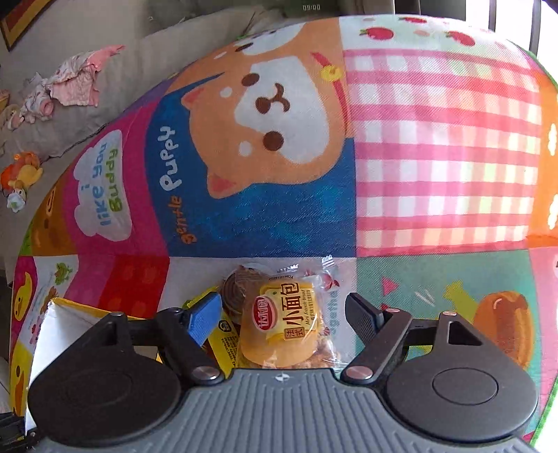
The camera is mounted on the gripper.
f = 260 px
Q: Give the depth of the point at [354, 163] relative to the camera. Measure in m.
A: 0.194
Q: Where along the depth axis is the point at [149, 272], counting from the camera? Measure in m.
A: 0.275
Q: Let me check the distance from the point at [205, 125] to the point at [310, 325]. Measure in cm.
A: 18.6
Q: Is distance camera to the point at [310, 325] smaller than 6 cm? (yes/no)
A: no
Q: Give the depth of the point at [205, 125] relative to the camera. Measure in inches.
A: 8.3
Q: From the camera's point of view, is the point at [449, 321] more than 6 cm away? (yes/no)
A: yes
